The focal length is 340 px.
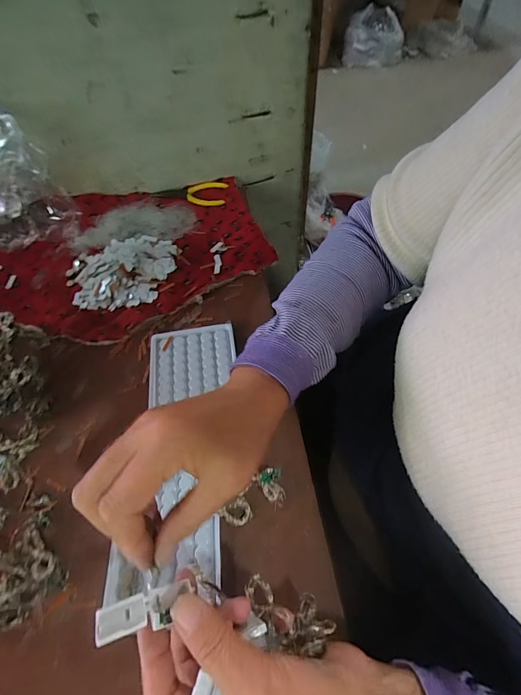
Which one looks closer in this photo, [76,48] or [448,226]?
[448,226]

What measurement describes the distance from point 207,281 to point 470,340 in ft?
1.029

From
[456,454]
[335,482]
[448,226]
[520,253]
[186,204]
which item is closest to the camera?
[520,253]

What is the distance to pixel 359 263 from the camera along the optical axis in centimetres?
32.0

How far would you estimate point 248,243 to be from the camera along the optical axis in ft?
1.566

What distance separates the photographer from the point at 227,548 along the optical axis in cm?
29.0

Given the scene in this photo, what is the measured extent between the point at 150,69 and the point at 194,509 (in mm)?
523

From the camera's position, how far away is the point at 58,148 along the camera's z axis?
47.7cm

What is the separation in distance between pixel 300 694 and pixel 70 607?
0.210 m

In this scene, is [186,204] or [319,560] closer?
[319,560]

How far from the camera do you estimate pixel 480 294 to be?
21.6cm

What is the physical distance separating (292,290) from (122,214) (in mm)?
342

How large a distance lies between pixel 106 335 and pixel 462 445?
1.222 feet

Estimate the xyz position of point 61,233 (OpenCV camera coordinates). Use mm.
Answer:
(-290, -166, 492)

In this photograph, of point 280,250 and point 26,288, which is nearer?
point 26,288

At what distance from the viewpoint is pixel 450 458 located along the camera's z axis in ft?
0.741

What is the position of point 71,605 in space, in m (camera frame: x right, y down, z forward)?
(-0.157, 0.214, 0.281)

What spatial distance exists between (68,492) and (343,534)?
305mm

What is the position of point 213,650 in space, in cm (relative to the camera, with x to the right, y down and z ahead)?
(-2.6, 16.6, 18.6)

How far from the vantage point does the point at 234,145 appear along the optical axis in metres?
0.522

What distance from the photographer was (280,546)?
0.949 ft

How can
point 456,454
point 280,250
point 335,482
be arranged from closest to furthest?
point 456,454, point 335,482, point 280,250

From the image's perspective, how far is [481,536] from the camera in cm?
20.2
